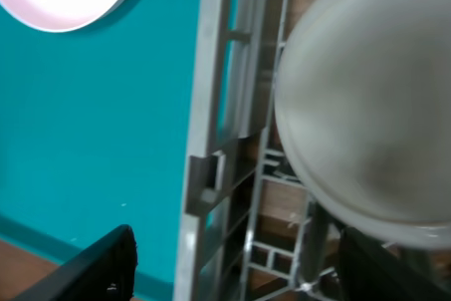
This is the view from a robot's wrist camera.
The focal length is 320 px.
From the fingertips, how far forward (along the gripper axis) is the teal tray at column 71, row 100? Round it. 21 cm
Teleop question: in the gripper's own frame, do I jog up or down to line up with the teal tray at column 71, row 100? down
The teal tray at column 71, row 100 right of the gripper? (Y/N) N
